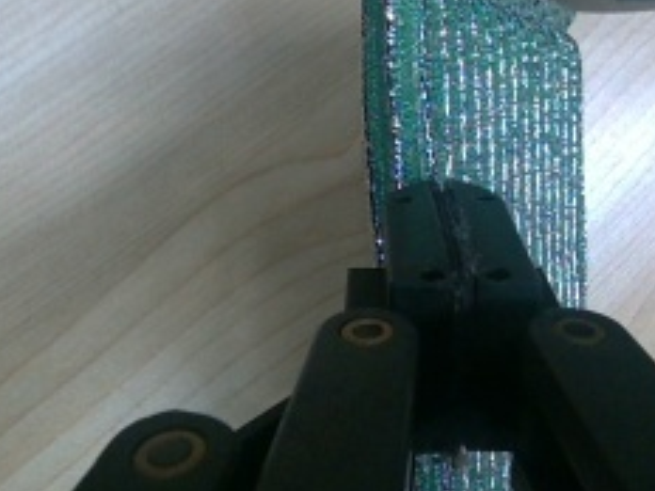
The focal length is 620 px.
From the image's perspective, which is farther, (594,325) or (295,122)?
(295,122)

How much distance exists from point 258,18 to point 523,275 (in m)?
0.13

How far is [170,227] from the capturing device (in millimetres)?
182

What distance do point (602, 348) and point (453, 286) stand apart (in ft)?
0.07

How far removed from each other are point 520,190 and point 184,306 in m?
0.10

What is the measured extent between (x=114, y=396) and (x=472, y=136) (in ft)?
0.42

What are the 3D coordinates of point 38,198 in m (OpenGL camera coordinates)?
(-0.080, 0.013, -0.177)

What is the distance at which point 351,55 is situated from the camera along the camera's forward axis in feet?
0.59

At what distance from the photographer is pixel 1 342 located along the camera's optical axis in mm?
181

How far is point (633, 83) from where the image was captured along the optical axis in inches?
7.59

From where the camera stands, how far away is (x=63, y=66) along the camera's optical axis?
0.569 feet

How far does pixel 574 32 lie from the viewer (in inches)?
7.41

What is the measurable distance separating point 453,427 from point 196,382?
119mm

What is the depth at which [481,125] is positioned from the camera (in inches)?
4.92

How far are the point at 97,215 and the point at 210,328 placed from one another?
0.150ft

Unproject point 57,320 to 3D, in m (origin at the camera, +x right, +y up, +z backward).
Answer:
(-0.076, -0.021, -0.182)

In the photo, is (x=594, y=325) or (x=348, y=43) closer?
(x=594, y=325)

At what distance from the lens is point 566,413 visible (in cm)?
6.2

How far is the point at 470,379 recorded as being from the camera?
0.269 feet

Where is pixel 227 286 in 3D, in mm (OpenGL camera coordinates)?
(-29, -12, -186)

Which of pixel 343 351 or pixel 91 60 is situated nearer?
pixel 343 351
